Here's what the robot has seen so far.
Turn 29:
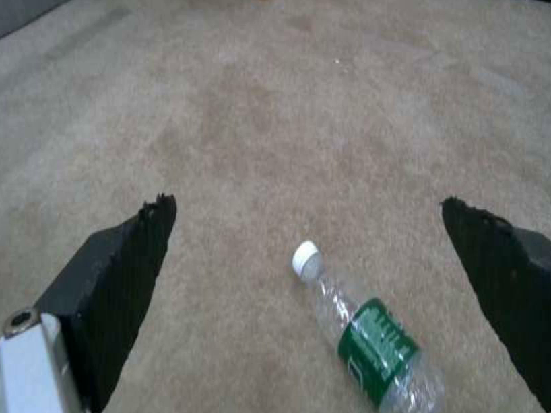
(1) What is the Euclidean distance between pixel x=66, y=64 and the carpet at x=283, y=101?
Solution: 0.454 m.
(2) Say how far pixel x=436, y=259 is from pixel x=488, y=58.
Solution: 0.471 m.
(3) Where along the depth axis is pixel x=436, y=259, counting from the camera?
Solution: 0.405 m.
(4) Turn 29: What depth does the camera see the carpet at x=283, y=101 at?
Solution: 0.596 m.
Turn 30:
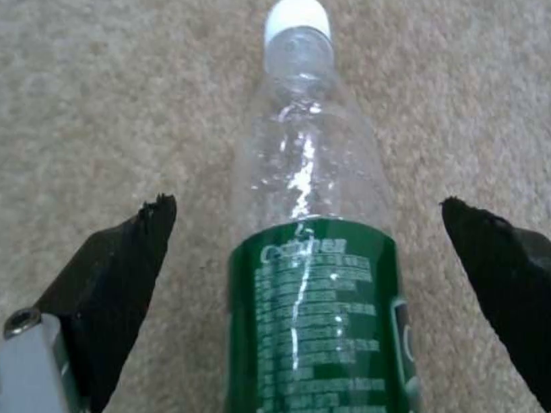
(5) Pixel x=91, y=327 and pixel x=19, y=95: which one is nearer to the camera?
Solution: Pixel x=91, y=327.
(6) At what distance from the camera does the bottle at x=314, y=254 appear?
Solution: 0.088 m.
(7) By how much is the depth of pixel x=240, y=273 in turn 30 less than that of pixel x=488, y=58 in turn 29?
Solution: 0.585 m.
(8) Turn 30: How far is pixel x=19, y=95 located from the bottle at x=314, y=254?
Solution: 0.146 m.
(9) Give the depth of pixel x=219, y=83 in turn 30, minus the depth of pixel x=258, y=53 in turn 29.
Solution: -0.533 m.
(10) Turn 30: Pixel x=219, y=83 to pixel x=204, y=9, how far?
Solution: 0.038 m.
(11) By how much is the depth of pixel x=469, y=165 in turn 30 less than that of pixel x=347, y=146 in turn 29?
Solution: 0.355 m.
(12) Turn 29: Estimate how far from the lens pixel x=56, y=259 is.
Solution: 0.412 m.
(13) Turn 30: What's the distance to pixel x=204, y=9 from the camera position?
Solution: 0.179 m.
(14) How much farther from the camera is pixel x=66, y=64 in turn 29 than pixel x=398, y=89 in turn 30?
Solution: 0.494 m.
